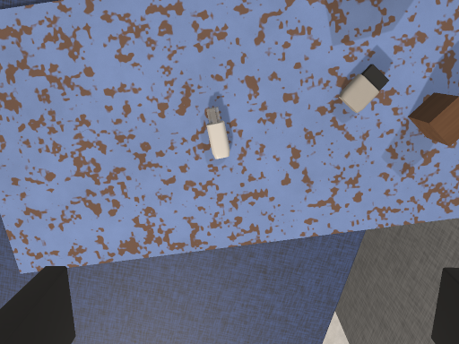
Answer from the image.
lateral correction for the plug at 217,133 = 20 mm to the left
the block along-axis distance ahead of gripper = 268 mm
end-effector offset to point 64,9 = 164 mm to the left, 108 mm up, 306 mm forward
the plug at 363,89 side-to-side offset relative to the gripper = 122 mm to the right
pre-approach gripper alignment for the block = 184 mm to the right, 9 mm up
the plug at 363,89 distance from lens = 365 mm
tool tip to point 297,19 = 329 mm
